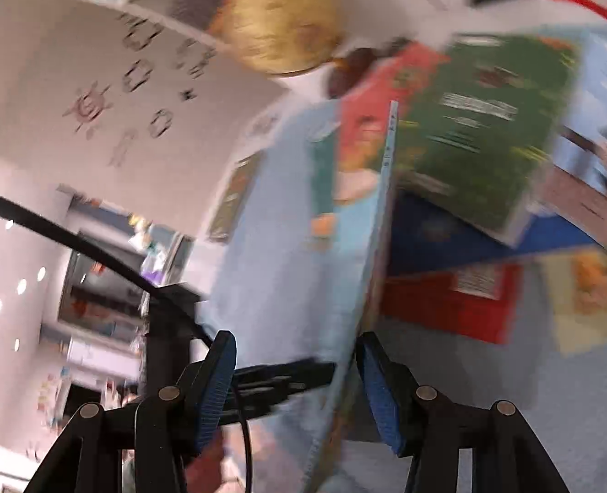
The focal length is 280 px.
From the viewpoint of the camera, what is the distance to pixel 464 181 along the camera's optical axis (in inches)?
7.10

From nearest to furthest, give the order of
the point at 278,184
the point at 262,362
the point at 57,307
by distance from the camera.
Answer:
the point at 262,362 < the point at 278,184 < the point at 57,307

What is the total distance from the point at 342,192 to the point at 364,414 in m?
0.236

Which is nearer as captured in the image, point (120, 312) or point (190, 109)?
point (190, 109)

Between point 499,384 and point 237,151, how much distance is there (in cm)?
96.3

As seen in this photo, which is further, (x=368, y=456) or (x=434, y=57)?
(x=434, y=57)

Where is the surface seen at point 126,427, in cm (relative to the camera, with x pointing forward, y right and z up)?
(5.8, -5.2, -5.2)

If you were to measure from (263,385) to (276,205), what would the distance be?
339 millimetres

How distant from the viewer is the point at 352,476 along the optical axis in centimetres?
17.4

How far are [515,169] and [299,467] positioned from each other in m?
0.319

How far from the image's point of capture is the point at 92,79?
1.204 metres

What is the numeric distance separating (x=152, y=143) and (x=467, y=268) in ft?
5.974

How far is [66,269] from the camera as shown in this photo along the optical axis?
3.406 meters

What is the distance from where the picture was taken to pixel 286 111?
0.674m

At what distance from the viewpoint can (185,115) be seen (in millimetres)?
1576

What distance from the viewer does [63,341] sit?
133.30 inches

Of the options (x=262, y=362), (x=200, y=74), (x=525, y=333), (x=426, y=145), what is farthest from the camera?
(x=200, y=74)

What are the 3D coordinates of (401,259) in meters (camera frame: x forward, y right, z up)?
(0.225, 0.081, -0.010)

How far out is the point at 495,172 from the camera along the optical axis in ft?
0.531

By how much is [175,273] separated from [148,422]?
1.932 m

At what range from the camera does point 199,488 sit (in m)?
0.168

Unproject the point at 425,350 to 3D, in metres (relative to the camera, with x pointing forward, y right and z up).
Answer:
(0.180, 0.088, -0.074)

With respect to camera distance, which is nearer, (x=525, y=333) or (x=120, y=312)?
(x=525, y=333)
